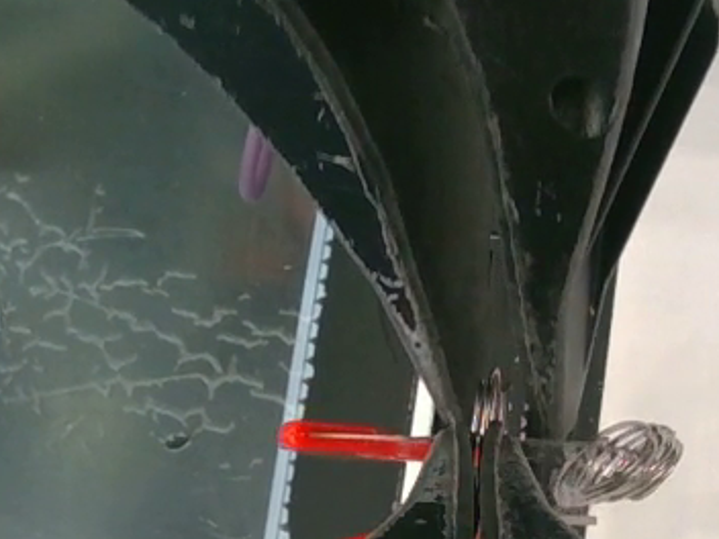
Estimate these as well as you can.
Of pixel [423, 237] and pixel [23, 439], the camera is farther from pixel [23, 439].
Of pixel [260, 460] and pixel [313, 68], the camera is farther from pixel [260, 460].
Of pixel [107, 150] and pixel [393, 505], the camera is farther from pixel [107, 150].
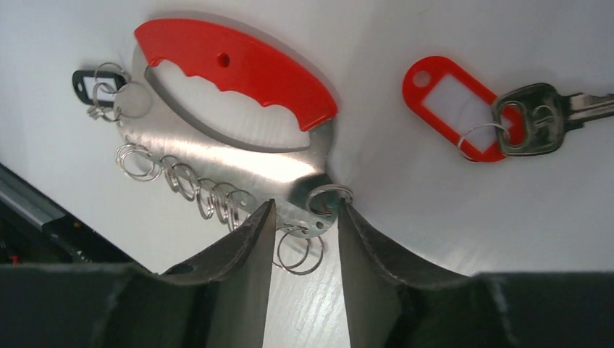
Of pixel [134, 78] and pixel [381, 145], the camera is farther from pixel [134, 78].
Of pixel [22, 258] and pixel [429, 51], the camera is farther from pixel [22, 258].
